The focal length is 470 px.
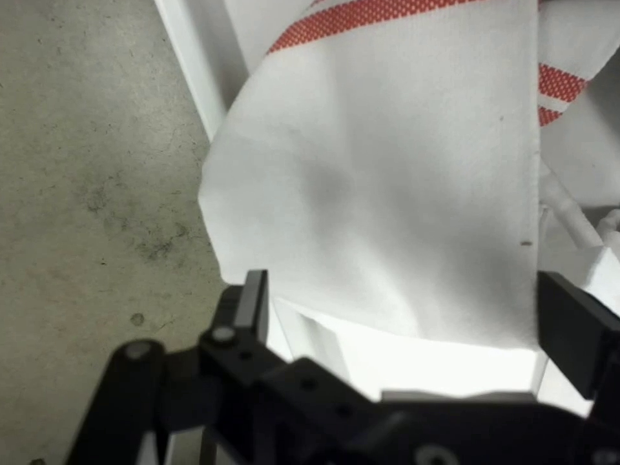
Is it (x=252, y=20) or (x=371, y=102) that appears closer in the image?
(x=371, y=102)

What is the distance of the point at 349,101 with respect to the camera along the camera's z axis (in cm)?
16.0

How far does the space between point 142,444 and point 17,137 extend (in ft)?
3.541

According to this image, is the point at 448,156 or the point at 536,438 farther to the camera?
the point at 448,156

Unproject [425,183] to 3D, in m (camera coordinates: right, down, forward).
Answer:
(0.038, -0.016, 0.155)

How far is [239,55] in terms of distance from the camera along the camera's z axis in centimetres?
22.6

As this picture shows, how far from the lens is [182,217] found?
3.463 feet

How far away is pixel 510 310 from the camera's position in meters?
0.154

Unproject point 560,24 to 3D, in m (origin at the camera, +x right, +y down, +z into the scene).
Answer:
(0.090, -0.074, 0.171)

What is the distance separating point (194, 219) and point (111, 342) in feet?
1.340

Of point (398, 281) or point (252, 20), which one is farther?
point (252, 20)

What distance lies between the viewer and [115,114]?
958mm

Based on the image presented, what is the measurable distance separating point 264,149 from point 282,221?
28 millimetres

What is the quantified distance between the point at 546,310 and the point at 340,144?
8.6cm

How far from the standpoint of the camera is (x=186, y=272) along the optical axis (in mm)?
1112

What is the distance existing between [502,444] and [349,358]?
218 millimetres

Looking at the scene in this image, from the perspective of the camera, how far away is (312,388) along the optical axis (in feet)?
0.295

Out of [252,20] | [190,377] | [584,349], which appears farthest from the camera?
[252,20]

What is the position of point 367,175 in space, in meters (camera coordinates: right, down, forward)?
(0.020, -0.020, 0.165)

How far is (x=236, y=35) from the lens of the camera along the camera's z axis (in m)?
0.223

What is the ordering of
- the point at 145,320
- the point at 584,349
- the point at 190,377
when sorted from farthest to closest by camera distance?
the point at 145,320 → the point at 584,349 → the point at 190,377

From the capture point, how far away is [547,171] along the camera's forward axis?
0.827 feet

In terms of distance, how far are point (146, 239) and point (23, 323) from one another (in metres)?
0.390
